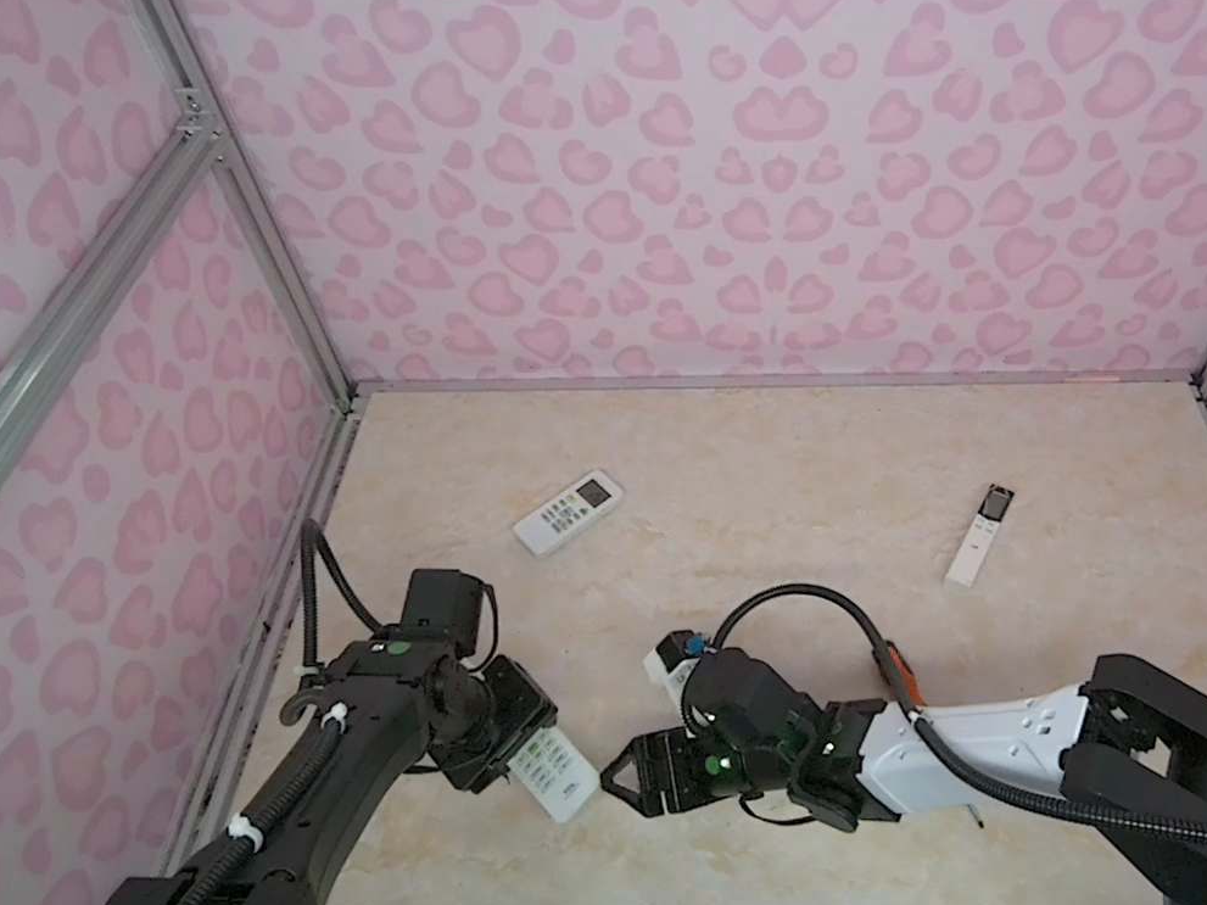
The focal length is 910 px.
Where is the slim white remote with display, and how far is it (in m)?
(984, 525), 1.060 m
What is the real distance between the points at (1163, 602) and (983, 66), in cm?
61.8
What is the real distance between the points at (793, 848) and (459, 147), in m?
0.800
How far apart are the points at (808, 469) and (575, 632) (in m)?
0.351
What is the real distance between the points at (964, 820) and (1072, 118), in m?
0.736
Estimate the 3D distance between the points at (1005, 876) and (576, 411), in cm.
73.6
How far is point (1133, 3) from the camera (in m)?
0.903
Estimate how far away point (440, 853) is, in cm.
84.7
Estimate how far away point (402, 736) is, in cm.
58.0
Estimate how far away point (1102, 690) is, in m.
0.519
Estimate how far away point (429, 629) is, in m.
0.691
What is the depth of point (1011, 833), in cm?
85.6
